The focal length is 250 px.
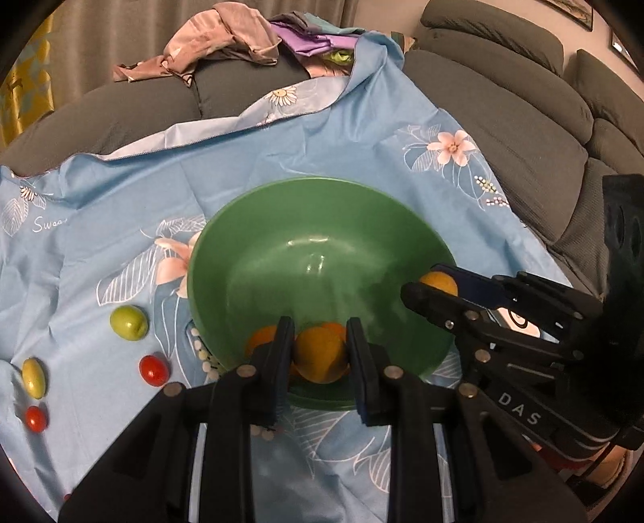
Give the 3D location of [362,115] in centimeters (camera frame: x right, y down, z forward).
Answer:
(9.4, -35.7, 51.2)

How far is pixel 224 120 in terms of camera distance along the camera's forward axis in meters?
0.39

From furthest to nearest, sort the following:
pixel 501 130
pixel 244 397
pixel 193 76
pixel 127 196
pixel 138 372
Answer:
pixel 501 130
pixel 193 76
pixel 127 196
pixel 138 372
pixel 244 397

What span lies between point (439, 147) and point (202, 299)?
0.57 meters

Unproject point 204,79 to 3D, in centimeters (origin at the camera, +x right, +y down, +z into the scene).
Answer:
(-24.9, -38.6, 36.6)

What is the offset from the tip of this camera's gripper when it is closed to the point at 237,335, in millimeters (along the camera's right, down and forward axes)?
(-71, 26, 62)

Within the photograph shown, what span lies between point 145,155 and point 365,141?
0.48 m

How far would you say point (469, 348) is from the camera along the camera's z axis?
0.09 metres

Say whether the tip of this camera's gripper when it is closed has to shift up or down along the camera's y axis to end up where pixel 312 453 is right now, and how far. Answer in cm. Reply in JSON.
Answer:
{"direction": "down", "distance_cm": 10.7}

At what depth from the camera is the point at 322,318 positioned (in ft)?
0.74

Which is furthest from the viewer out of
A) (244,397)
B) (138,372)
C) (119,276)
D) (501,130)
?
(501,130)

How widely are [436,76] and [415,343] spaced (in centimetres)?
74.0

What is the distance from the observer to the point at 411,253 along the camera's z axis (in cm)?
23.6

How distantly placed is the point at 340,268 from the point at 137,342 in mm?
227

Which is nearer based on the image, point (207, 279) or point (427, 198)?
point (207, 279)

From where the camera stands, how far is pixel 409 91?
0.50m

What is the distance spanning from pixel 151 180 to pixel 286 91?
1.041 ft

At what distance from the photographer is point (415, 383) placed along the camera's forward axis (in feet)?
0.23

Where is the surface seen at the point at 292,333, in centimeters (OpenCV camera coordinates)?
(-1.4, 3.2, 10.9)

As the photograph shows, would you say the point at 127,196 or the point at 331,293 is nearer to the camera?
the point at 331,293

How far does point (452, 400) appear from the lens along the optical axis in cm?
6.4

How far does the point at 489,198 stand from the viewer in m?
0.41

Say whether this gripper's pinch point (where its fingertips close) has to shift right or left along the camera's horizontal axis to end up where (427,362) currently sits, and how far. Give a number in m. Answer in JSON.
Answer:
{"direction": "right", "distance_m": 0.068}

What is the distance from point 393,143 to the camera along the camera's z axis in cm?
50.8

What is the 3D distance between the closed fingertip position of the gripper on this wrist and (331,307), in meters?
0.10

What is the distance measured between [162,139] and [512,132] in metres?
0.82

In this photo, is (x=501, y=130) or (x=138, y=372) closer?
(x=138, y=372)
